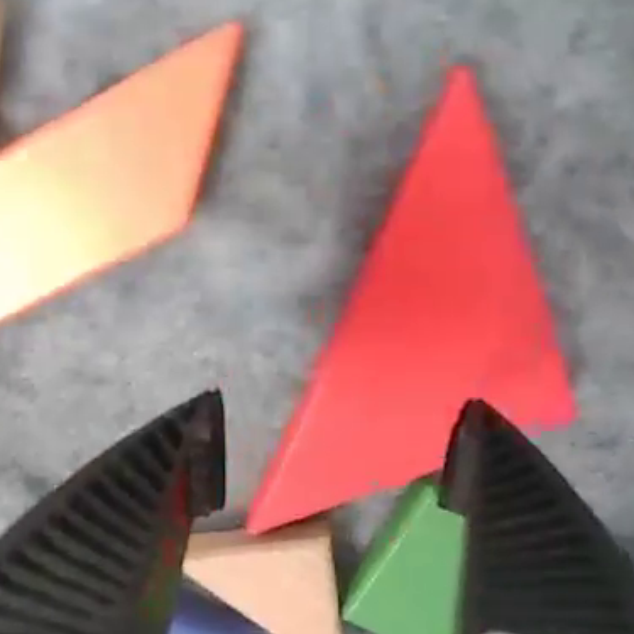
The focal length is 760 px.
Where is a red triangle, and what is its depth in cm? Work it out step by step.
Pixel: (430, 330)
Endpoints: (351, 296), (572, 397)
Apparent size = sqrt((572 - 351)**2 + (397 - 296)**2) = 243 px
Real size ~ 4.7 cm
Distance = focal length * real size / apparent size = 760 * 4.7 / 243 = 14.7 cm
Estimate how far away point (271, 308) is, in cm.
14.7
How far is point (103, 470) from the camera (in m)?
0.107
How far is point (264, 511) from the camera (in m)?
0.155
